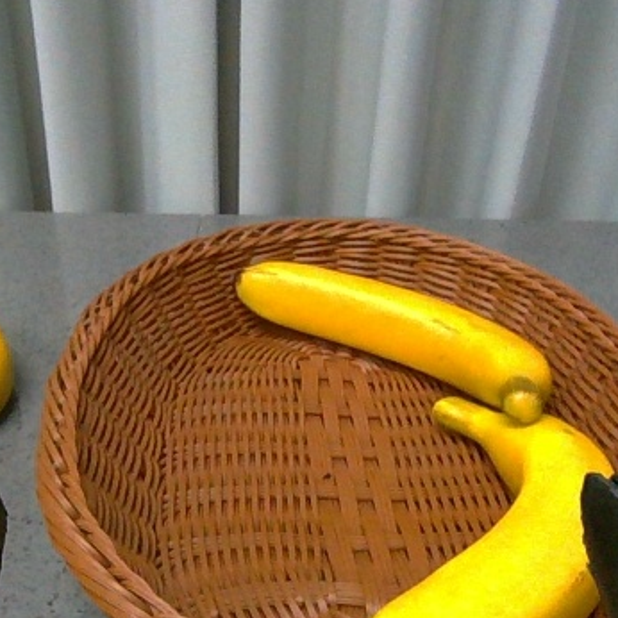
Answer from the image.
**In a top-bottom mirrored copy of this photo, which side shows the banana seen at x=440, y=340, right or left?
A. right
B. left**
A

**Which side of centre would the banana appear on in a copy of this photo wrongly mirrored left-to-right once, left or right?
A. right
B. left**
B

